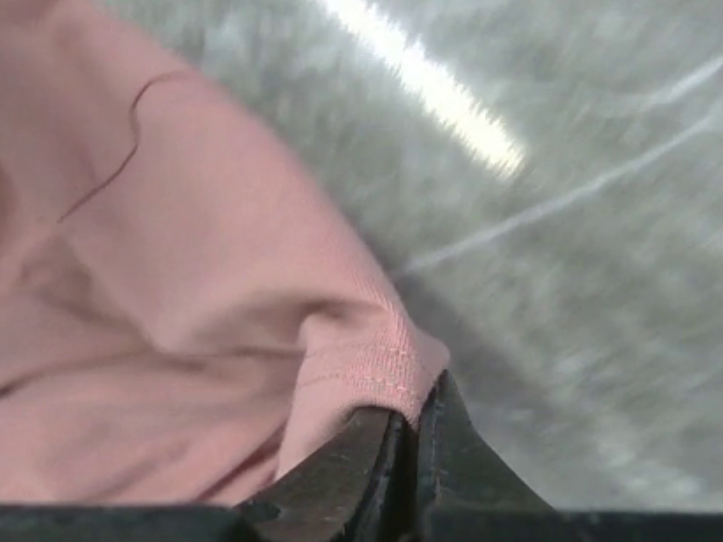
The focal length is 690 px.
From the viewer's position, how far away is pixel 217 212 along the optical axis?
213mm

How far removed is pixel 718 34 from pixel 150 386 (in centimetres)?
27.9

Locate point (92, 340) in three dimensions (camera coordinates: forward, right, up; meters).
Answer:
(0.301, -0.111, -0.029)

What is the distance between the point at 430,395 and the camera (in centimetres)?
12.2

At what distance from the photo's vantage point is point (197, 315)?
0.705ft

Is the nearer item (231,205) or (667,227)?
(231,205)

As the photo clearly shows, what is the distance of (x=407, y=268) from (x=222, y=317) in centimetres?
13.2

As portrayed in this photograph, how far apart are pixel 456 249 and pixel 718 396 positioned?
5.20 inches

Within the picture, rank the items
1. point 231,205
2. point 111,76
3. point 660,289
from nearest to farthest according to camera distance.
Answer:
point 231,205 < point 111,76 < point 660,289

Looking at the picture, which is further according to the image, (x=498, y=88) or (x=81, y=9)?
(x=498, y=88)

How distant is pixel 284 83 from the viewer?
1.130 feet

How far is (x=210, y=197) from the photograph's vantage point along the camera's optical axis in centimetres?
21.5

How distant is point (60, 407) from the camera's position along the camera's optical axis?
295mm

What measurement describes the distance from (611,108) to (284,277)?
0.187 meters

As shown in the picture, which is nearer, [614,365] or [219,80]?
[614,365]

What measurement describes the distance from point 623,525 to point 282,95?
331mm

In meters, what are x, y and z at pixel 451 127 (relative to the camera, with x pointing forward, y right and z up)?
(0.319, 0.042, 0.066)

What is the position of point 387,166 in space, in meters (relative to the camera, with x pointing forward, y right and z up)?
(0.328, 0.013, 0.049)

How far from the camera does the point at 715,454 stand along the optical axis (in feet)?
0.917

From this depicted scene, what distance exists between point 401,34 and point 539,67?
6.7cm

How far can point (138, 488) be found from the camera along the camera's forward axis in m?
0.286

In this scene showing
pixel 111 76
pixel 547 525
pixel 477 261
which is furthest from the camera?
pixel 477 261

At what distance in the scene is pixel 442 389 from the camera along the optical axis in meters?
0.124
